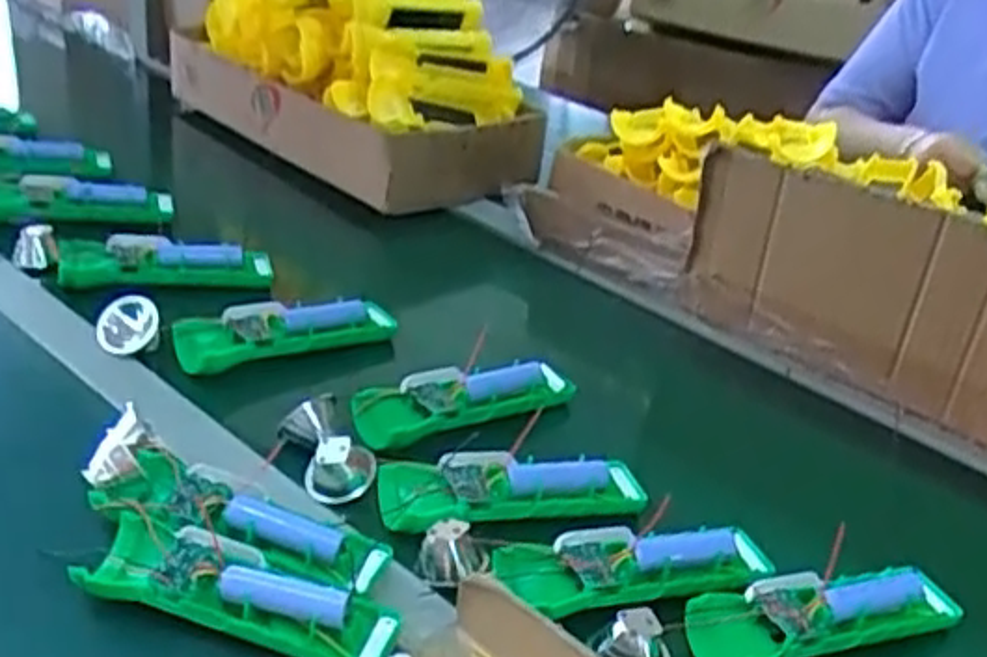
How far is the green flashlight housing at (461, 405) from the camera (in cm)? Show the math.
Edges: (353, 429), (557, 372)
Physical span: about 14.5 cm
Span in pixels = sqrt((557 - 353)^2 + (429 - 372)^2) = 212 px
Focal length: about 1080 px
Depth = focal length * physical span / span in pixels = 1080 * 14.5 / 212 = 73.9 cm
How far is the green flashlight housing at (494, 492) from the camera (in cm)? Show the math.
Edges: (377, 497), (635, 476)
Physical span: about 15.9 cm
Span in pixels = sqrt((635 - 377)^2 + (497 - 476)^2) = 259 px
Depth = focal length * physical span / span in pixels = 1080 * 15.9 / 259 = 66.3 cm
